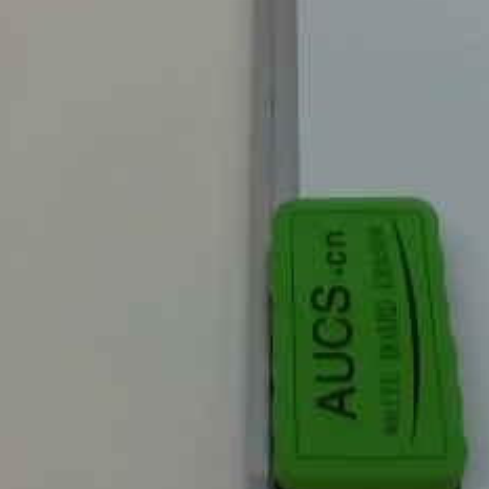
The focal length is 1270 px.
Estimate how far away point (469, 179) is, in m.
0.498
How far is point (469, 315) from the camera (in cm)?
45.9
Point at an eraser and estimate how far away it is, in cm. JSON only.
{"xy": [362, 351], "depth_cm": 41.4}
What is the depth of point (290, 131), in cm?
51.1
